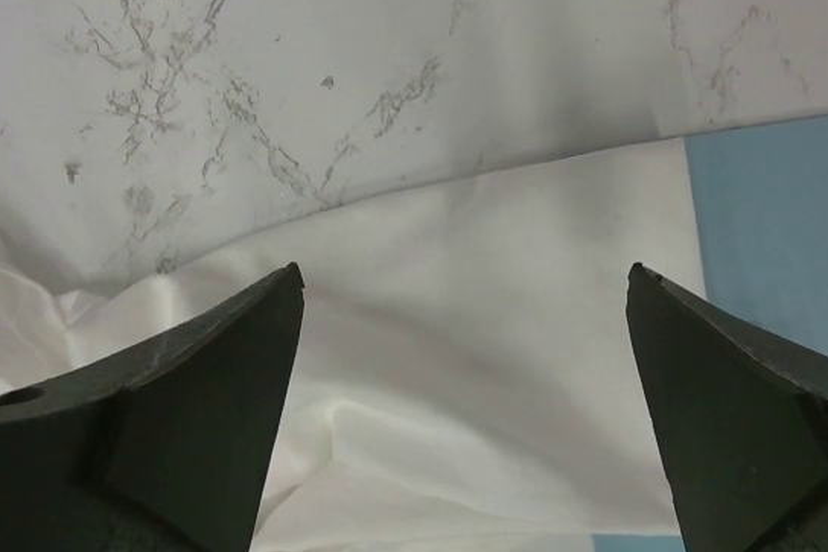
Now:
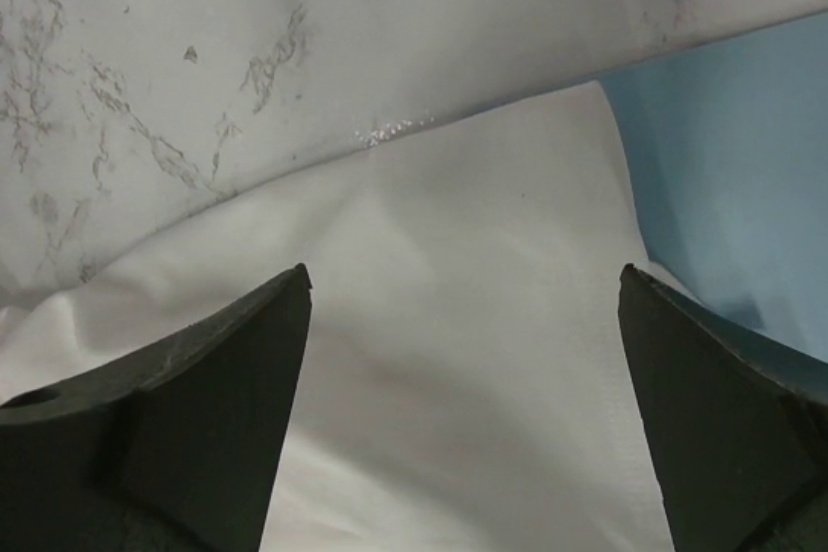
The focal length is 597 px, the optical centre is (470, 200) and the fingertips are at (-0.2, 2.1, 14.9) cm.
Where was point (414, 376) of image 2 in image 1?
[494, 368]
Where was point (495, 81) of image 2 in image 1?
[584, 135]
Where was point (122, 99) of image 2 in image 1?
[251, 111]
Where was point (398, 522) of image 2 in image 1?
[496, 480]
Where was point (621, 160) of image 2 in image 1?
[691, 201]
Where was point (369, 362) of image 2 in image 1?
[460, 351]
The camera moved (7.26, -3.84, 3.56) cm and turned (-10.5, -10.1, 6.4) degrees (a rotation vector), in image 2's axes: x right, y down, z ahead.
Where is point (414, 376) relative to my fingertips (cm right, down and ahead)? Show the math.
In image 1: (494, 368)
Lens distortion: small
Without the rotation = (494, 368) rotated by (10.5, 10.1, -6.4) degrees = (611, 248)
Shift in x = 611 − 414 = 197 px
Pixels from centre = 611 − 470 = 141 px
Depth = (focal length × move right − pixels from centre × move ahead) ÷ shift = (597 × 7.26 − 141 × 3.56) ÷ 197 = (4334.22 − 501.96) ÷ 197 = 3832.26 ÷ 197 = 19.5 cm
Right of the camera = (x − centre x) × depth ÷ focal length = (414 − 470) × 19.5 ÷ 597 = -1.8 cm
Down from the camera = (y − centre y) × depth ÷ focal length = (376 − 200) × 19.5 ÷ 597 = 5.7 cm
Offset = (right, down, depth) − fingertips = (-1.8, 5.7, 19.5) − (-0.2, 2.1, 14.9) = (-1.6, 3.6, 4.6) cm
Is that point where the fingertips would close? no
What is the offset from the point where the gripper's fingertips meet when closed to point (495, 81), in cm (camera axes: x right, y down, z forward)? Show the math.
In image 1: (584, 135)
Lens distortion: small
Without the rotation = (584, 135) rotated by (10.5, 10.1, -6.4) degrees = (690, -6)
Shift in x = 690 − 495 = 195 px
Pixels from centre = 690 − 470 = 220 px
Depth = (focal length × move right − pixels from centre × move ahead) ÷ shift = (597 × 7.26 − 220 × 3.56) ÷ 195 = (4334.22 − 783.2) ÷ 195 = 3551.02 ÷ 195 = 18.2 cm
Right of the camera = (x − centre x) × depth ÷ focal length = (495 − 470) × 18.2 ÷ 597 = 0.8 cm
Down from the camera = (y − centre y) × depth ÷ focal length = (81 − 200) × 18.2 ÷ 597 = -3.6 cm
Offset = (right, down, depth) − fingertips = (0.8, -3.6, 18.2) − (-0.2, 2.1, 14.9) = (1.0, -5.7, 3.3) cm
Is that point where the fingertips would close? no
